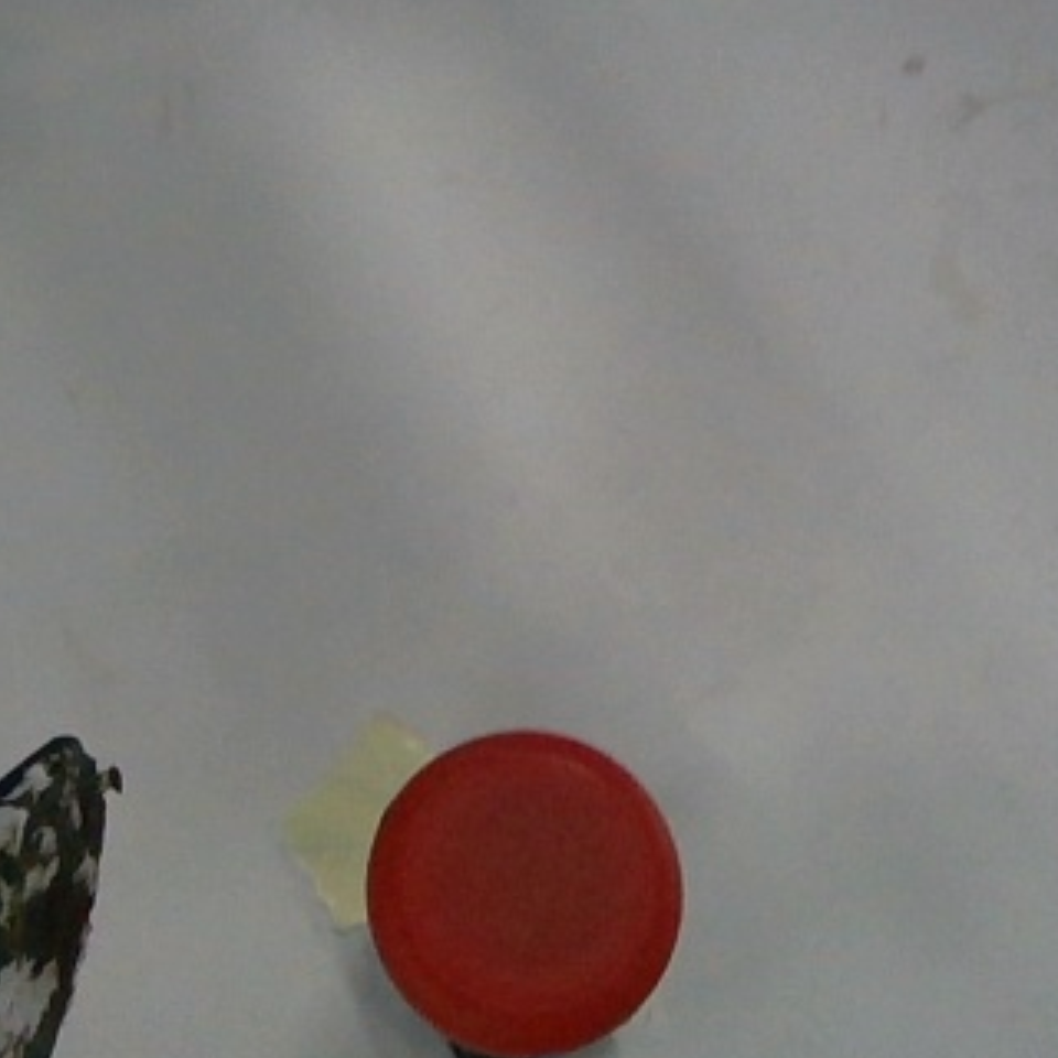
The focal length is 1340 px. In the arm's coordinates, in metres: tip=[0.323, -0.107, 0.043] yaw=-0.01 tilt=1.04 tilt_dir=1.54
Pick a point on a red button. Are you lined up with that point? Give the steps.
Red button: at (520, 891)
Going straight down, the gripper lands at: (610, 940)
Error right in the picture: about -0.010 m
Error up in the picture: about 0.006 m
Picture right, in the arm's axes = (cos(yaw), sin(yaw)) = (cos(-0.01), sin(-0.01)) = (1.000, -0.010)
Picture up, in the arm's axes = (-sin(yaw), cos(yaw)) = (0.010, 1.000)
Move = error right * picture right + error up * picture up = -0.010 * (1.000, -0.010) + 0.006 * (0.010, 1.000) = (-0.010, 0.006) m
Target = tip + move = (0.323, -0.107) + (-0.010, 0.006) = (0.313, -0.101) m
Length of the move = sqrt((-0.010)^2 + 0.006^2) = 0.012 m
Lined up (within 0.02 m)? 0.012 < 0.02, so yes
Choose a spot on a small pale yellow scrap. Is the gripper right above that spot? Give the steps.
Small pale yellow scrap: at (338, 814)
Going straight down, the gripper lands at: (610, 940)
Error right in the picture: about -0.041 m
Error up in the picture: about 0.035 m
Picture right, in the arm's axes = (cos(yaw), sin(yaw)) = (cos(-0.01), sin(-0.01)) = (1.000, -0.010)
Picture up, in the arm's axes = (-sin(yaw), cos(yaw)) = (0.010, 1.000)
Move = error right * picture right + error up * picture up = -0.041 * (1.000, -0.010) + 0.035 * (0.010, 1.000) = (-0.041, 0.035) m
Target = tip + move = (0.323, -0.107) + (-0.041, 0.035) = (0.282, -0.072) m
Length of the move = sqrt((-0.041)^2 + 0.035^2) = 0.054 m
Lined up (within 0.02 m)? 0.054 >= 0.02, so no
